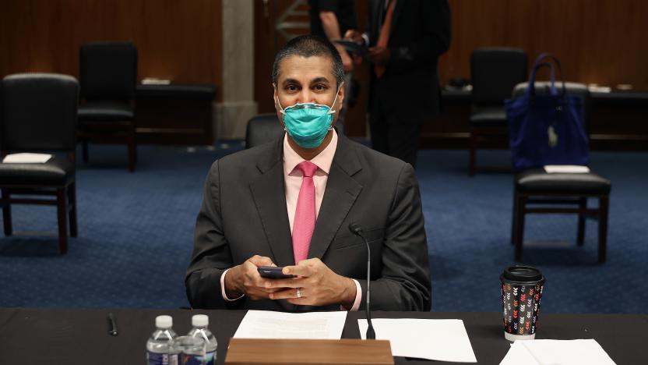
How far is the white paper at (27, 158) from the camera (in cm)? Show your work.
Edge pixels: (3, 158), (51, 158)
Physical size across the line of sight ≈ 31.5 cm
Apparent size = 51 − 3 = 48 px
Focal length ≈ 970 px
Depth = focal length × physical size / apparent size = 970 × 31.5 / 48 = 636.6 cm
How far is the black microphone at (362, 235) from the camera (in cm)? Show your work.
Edge pixels: (358, 225), (375, 339)
Physical size across the line of sight ≈ 29.4 cm
Apparent size = √((375 − 358)² + (339 − 225)²) = 115 px
Depth = focal length × physical size / apparent size = 970 × 29.4 / 115 = 248.0 cm
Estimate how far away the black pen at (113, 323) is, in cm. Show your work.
Edge pixels: (112, 313), (113, 336)
Physical size across the line of sight ≈ 5.9 cm
Apparent size = √((113 − 112)² + (336 − 313)²) = 23 px
Depth = focal length × physical size / apparent size = 970 × 5.9 / 23 = 248.8 cm
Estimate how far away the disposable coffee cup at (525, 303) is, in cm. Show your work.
Edge pixels: (521, 265), (527, 339)
Physical size across the line of sight ≈ 19.0 cm
Apparent size = √((527 − 521)² + (339 − 265)²) = 74 px
Depth = focal length × physical size / apparent size = 970 × 19.0 / 74 = 249.1 cm
